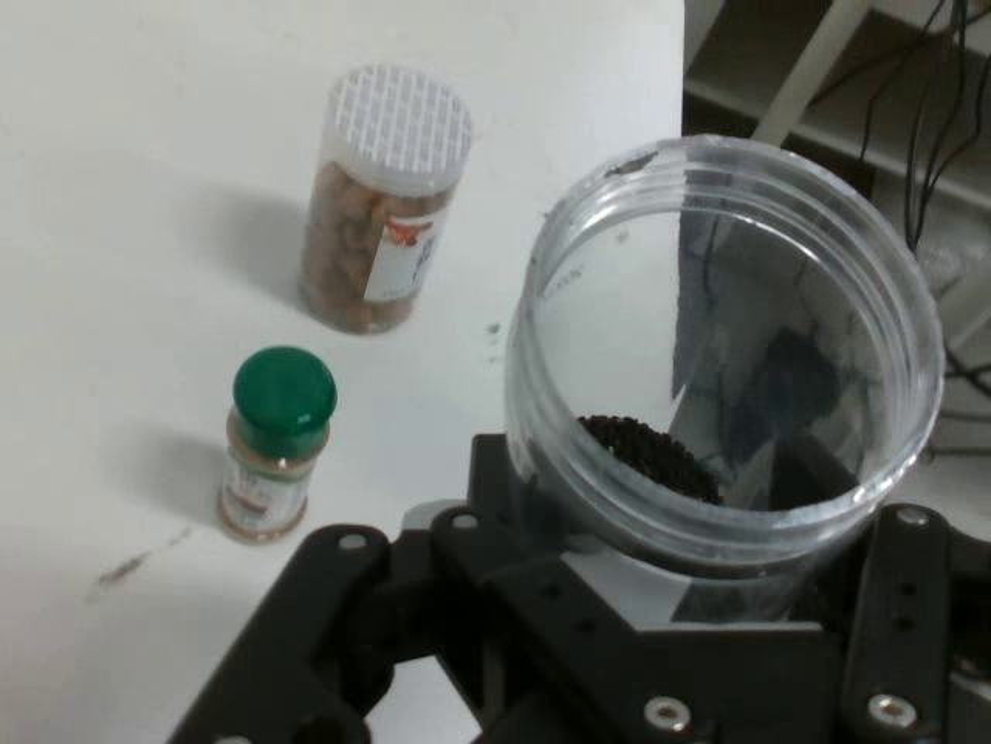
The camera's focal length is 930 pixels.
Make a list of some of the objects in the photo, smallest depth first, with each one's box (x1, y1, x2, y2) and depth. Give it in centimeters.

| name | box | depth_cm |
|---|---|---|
| spice bottle green cap | [234, 347, 338, 459] | 32.8 |
| plastic jar of nuts | [302, 65, 472, 333] | 38.8 |

